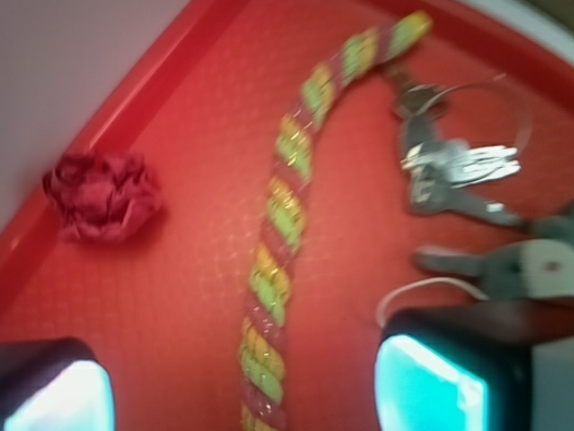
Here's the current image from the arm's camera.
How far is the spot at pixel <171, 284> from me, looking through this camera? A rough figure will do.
I'd say 16 cm.
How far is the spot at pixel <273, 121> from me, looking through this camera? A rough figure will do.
I'd say 18 cm.
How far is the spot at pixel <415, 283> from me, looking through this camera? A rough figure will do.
I'd say 16 cm.
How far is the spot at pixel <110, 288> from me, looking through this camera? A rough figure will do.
I'd say 16 cm.
